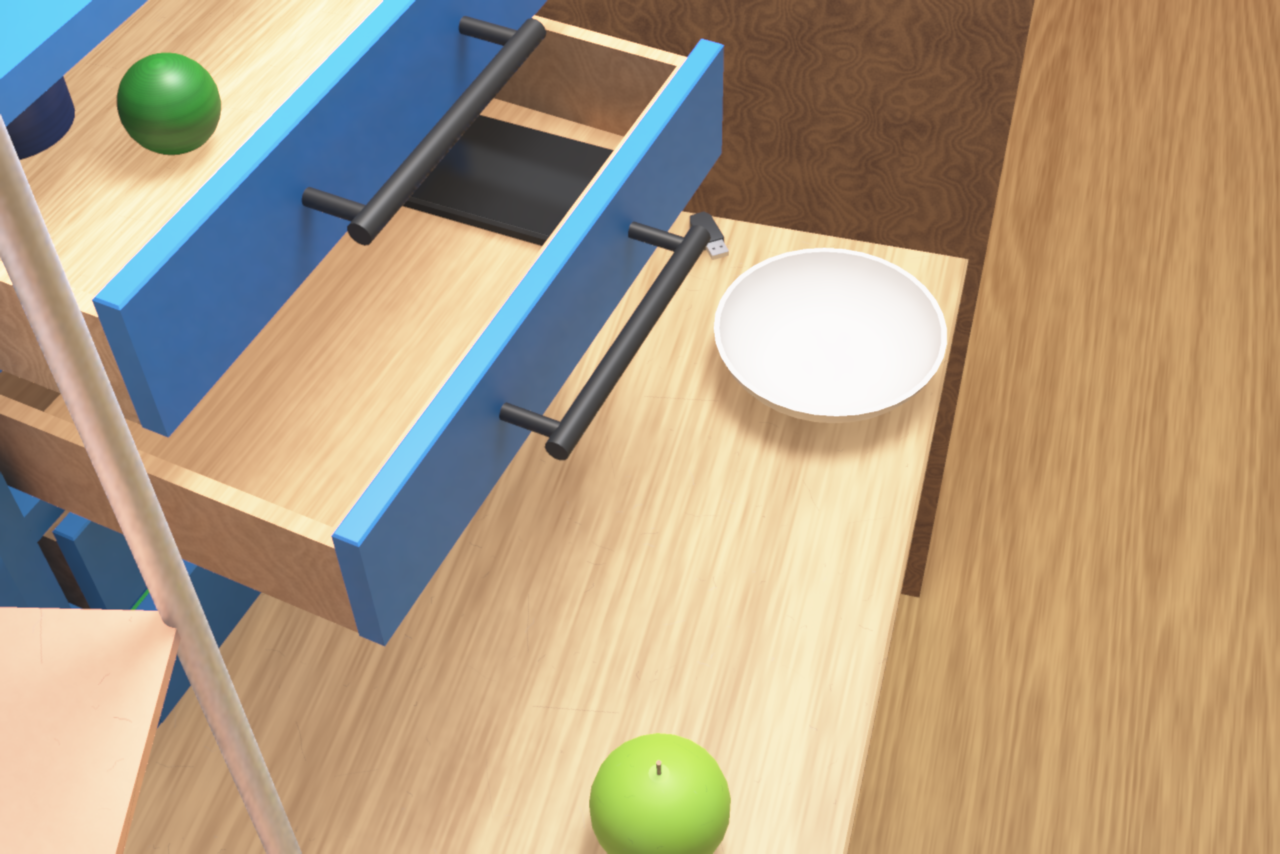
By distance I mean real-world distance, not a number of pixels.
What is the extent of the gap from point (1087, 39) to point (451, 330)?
1997 millimetres

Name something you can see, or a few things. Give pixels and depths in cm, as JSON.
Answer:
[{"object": "ball", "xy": [168, 103], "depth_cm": 66.5}]

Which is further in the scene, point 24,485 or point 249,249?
point 24,485

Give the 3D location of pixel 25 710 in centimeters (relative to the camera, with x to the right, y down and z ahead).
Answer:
(-19.8, 9.1, 52.0)

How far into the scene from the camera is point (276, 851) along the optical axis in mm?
667

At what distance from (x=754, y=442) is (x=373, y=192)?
0.356 metres

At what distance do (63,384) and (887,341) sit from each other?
640mm

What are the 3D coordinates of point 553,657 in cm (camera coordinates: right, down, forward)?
(-4.6, 12.4, 86.8)

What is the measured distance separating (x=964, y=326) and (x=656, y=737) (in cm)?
82.3

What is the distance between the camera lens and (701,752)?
2.524 ft

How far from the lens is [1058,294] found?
214.5 centimetres

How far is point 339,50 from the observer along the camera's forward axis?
0.632 metres

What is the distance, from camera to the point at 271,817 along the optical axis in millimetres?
646

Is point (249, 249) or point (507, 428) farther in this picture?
point (507, 428)

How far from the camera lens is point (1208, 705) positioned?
173.9 centimetres

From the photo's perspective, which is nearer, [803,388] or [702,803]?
[702,803]

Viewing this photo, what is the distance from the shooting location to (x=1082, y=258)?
2188 mm

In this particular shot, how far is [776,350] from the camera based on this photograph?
1.004 meters
